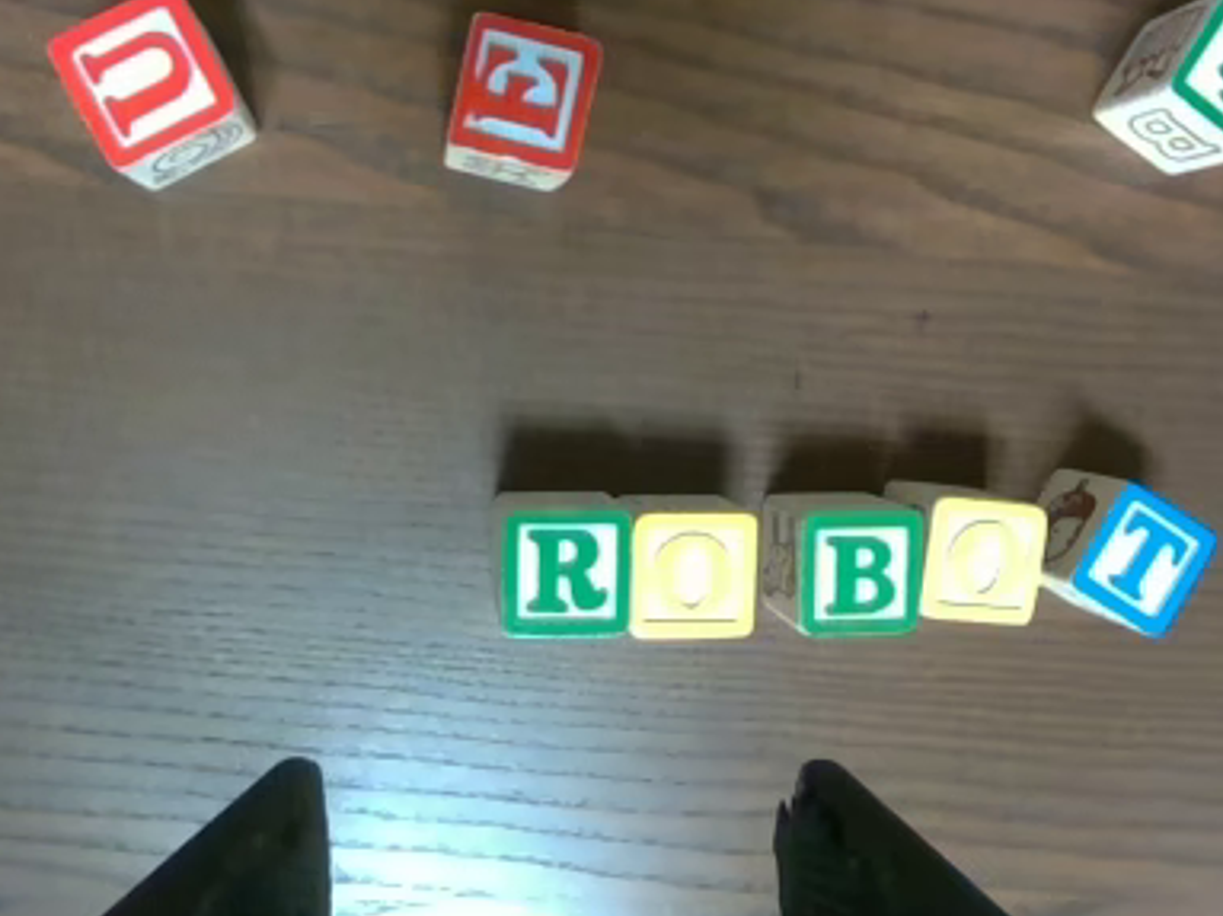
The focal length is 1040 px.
Input: If objects were handed over in order from the top of the image to the bottom, which of the red-lettered cube at [138, 59] or the green-framed cube at [563, 531] would be handed over last?
Output: the green-framed cube
Input: If I want to set a napkin beside the green-framed cube at [563, 531] on the side facing the red-lettered cube at [138, 59], which side of the green-framed cube at [563, 531] is that in the image, right or left?
Output: left
Input: Calling sorted(objects, key=lambda o: o.y) on pixel coordinates with y pointing down, which is last, the red-lettered cube at [138, 59] or the green-framed cube at [563, 531]?
Output: the green-framed cube
Input: Should a gripper that must stay clear of the red-lettered cube at [138, 59] avoid moving left from the green-framed cube at [563, 531], as seen by the camera?
Output: yes
